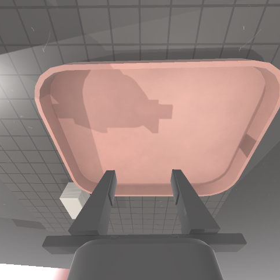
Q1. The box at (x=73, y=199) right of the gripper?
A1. No.

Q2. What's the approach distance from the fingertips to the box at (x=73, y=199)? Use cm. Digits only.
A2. 3.2

